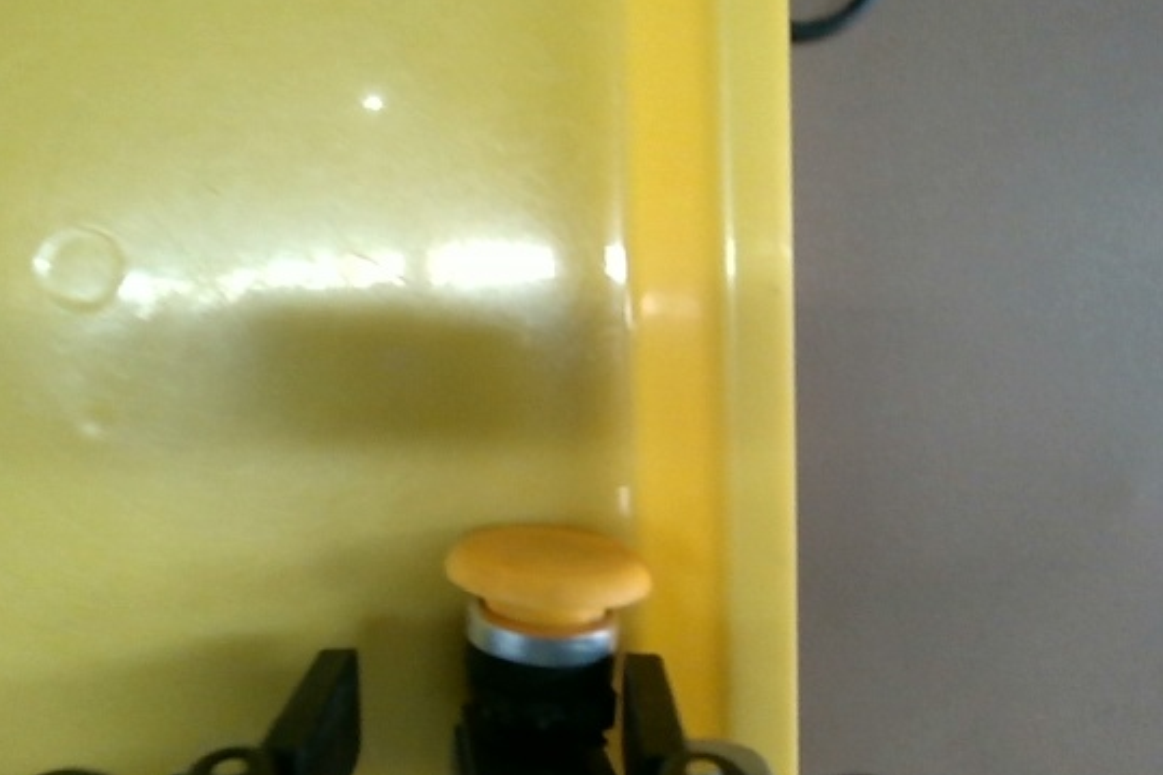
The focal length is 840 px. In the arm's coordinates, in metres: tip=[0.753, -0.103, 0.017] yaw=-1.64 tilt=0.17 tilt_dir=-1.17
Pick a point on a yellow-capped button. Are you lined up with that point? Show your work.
Yellow-capped button: at (540, 620)
Where the gripper would land: (494, 700)
Offset right in the image ~ 0.008 m
Offset up in the image ~ 0.019 m
Image right, in the arm's axes = (cos(yaw), sin(yaw)) = (cos(-1.64), sin(-1.64)) = (-0.069, -0.998)
Image up, in the arm's axes = (-sin(yaw), cos(yaw)) = (0.998, -0.069)
Move = offset right * image right + offset up * image up = 0.008 * (-0.069, -0.998) + 0.019 * (0.998, -0.069) = (0.018, -0.009) m
Target = tip + move = (0.753, -0.103) + (0.018, -0.009) = (0.771, -0.112) m
Distance to move = sqrt(0.018**2 + (-0.009)**2) = 0.02012 m
Lined up (within 0.02 m)? 0.02012 >= 0.02, so no
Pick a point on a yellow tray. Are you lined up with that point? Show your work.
Yellow tray: at (285, 134)
Where the gripper would land: (494, 700)
Offset right in the image ~ -0.038 m
Offset up in the image ~ 0.112 m
Image right, in the arm's axes = (cos(yaw), sin(yaw)) = (cos(-1.64), sin(-1.64)) = (-0.069, -0.998)
Image up, in the arm's axes = (-sin(yaw), cos(yaw)) = (0.998, -0.069)
Move = offset right * image right + offset up * image up = -0.038 * (-0.069, -0.998) + 0.112 * (0.998, -0.069) = (0.114, 0.030) m
Target = tip + move = (0.753, -0.103) + (0.114, 0.030) = (0.867, -0.073) m
Distance to move = sqrt(0.114**2 + 0.030**2) = 0.118 m
Lined up (within 0.02 m)? 0.118 >= 0.02, so no
